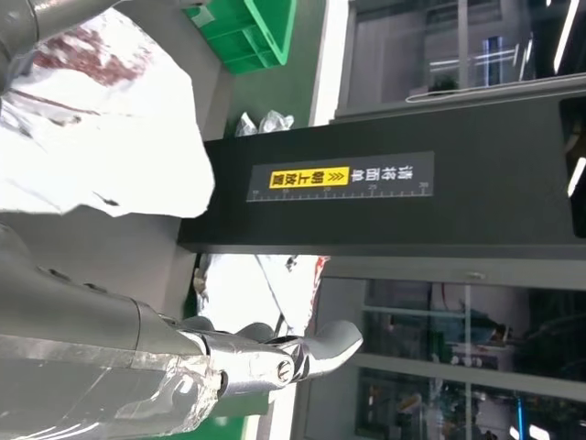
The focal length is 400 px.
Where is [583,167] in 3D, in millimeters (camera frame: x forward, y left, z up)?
(350, -242, 44)

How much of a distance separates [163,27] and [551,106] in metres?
0.431

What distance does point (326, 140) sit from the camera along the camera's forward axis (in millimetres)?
457

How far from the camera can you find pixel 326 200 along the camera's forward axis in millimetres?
429

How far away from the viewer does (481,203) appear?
370mm

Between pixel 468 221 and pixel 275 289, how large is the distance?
0.326 m

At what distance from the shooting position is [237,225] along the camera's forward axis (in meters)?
0.461

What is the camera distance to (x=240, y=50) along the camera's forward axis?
0.580 m

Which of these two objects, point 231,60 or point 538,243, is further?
point 231,60

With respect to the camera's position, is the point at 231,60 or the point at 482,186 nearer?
the point at 482,186

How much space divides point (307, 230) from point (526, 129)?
0.225 m

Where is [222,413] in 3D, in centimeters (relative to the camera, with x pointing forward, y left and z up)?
(60.7, 11.2, -30.5)

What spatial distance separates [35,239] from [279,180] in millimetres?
257

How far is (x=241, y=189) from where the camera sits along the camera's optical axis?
0.477 m

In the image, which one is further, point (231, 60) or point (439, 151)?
point (231, 60)

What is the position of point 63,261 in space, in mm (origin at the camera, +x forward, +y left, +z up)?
(344, 211, -38)

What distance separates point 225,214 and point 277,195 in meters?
0.069

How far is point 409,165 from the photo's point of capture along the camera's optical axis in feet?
1.341

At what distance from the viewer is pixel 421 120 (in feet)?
1.387

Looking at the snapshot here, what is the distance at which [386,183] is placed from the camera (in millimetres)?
410

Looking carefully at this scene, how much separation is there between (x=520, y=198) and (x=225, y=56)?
1.456 ft
